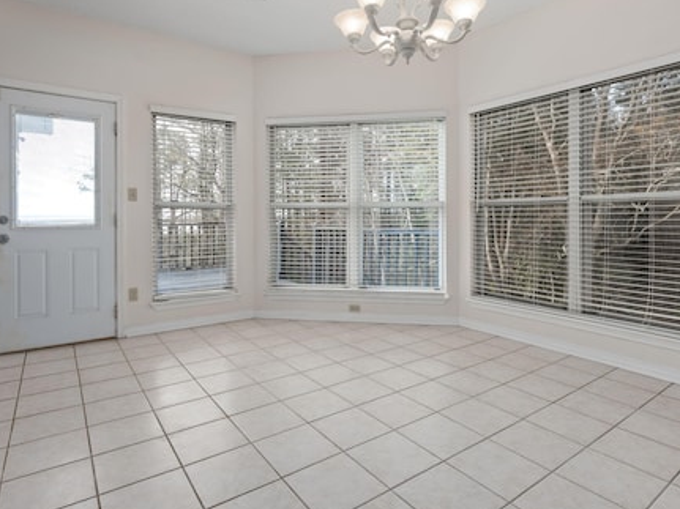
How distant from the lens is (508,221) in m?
3.79

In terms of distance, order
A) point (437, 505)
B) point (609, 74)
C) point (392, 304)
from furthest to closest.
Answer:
point (392, 304) → point (609, 74) → point (437, 505)

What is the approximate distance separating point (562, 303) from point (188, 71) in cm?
396

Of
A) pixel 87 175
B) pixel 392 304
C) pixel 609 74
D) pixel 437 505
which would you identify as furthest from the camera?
pixel 392 304

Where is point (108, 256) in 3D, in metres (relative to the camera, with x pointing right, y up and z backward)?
(-2.05, 0.00, -3.79)

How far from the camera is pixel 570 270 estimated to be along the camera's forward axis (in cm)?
341

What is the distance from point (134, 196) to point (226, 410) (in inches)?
91.7

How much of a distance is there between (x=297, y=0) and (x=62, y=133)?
2245 mm

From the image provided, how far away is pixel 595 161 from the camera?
3174 millimetres

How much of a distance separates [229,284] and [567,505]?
11.5 ft

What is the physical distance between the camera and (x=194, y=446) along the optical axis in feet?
6.92

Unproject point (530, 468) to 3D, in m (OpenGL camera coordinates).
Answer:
(0.83, -0.92, -1.92)

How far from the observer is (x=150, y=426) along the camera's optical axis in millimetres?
2296

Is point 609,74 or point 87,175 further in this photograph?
point 87,175

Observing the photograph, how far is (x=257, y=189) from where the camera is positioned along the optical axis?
449 centimetres

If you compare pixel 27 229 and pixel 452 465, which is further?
pixel 27 229

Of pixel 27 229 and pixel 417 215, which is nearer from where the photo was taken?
pixel 27 229

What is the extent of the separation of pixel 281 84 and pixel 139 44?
53.3 inches

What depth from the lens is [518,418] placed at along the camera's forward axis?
7.80 feet

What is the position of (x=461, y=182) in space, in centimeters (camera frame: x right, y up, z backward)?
(118, 71, -410)

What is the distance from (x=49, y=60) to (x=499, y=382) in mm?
4238

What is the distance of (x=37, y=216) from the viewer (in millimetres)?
3475

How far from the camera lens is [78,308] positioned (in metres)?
3.68
